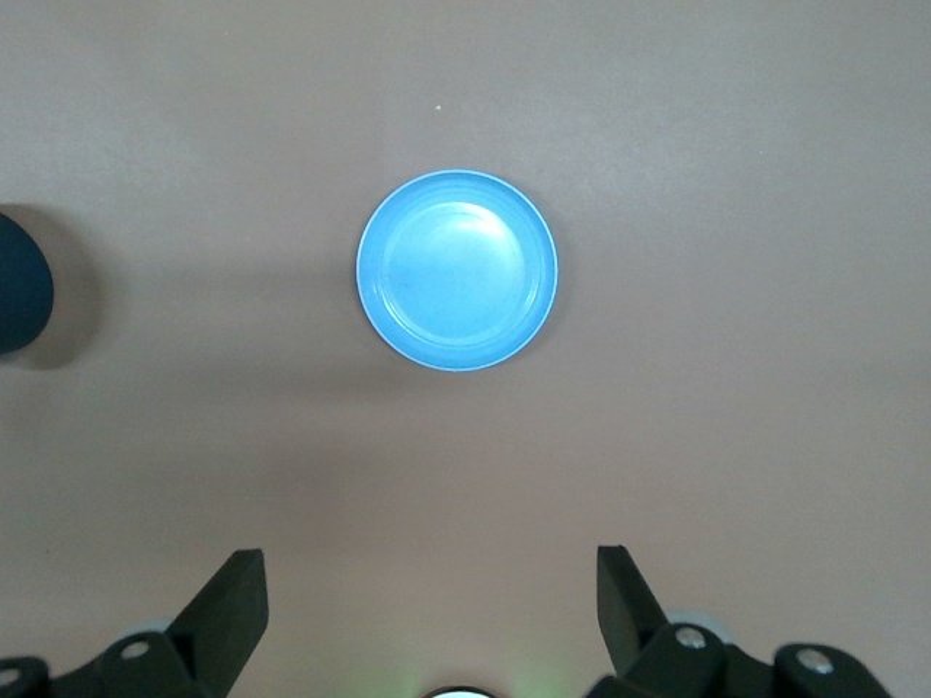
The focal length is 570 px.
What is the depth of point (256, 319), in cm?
59.1
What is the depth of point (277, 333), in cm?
59.5
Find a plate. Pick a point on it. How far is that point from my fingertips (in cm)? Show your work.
Where the fingertips would meet: pixel (432, 556), depth ≈ 16.4 cm
Plate: pixel (457, 269), depth ≈ 56.5 cm
Ahead = object depth - fingertip depth = 56.5 - 16.4 = 40.1 cm
Right of the fingertips ≈ -0.1 cm
Down from the fingertips ≈ -14.1 cm
Distance = √(ahead² + right² + down²) = √(40.1² + (-0.1)² + (-14.1)²) = 42.5 cm
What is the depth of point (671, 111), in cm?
52.8
